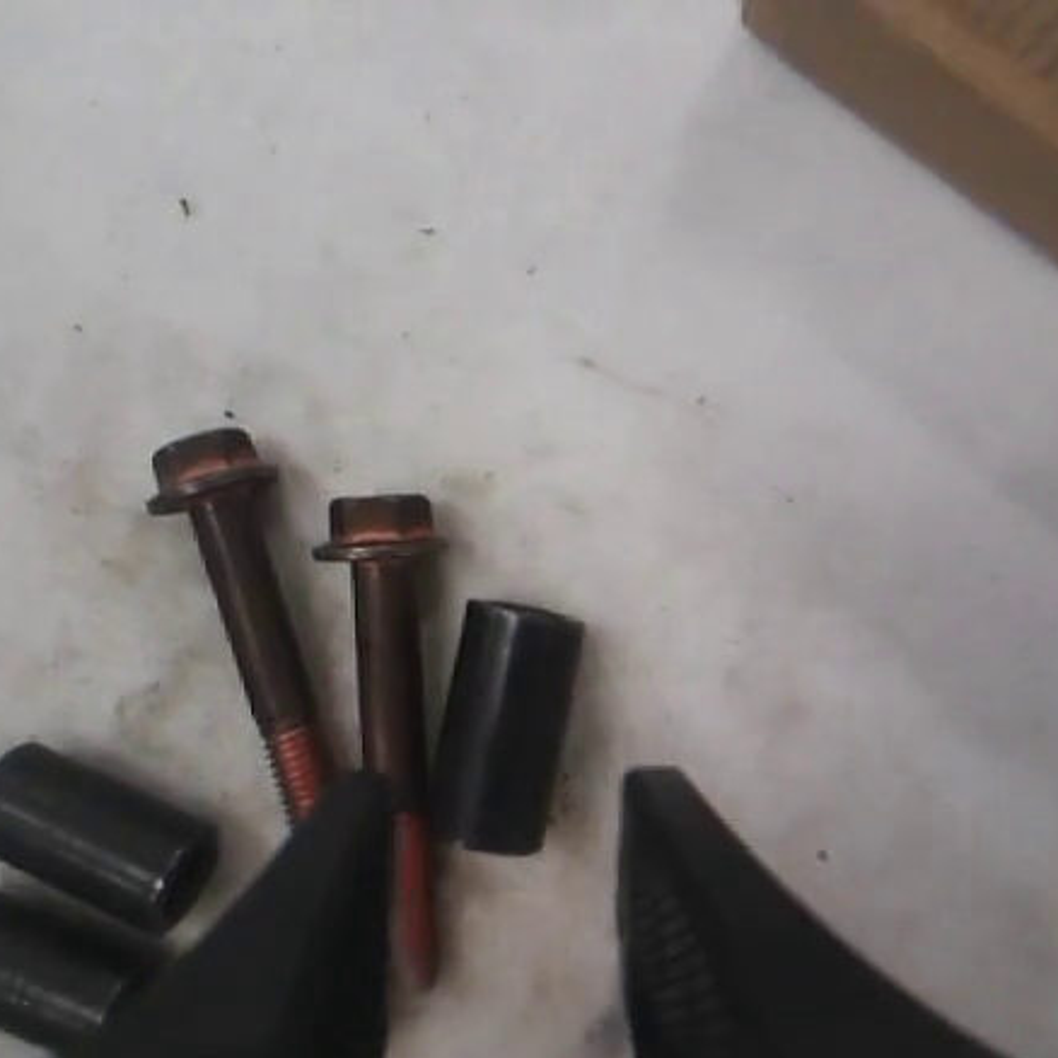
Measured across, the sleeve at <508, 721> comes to 0.7 inches.
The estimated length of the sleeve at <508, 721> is 1.4 inches.
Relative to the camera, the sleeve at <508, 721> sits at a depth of 6.6 inches.
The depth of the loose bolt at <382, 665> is 7.0 inches.
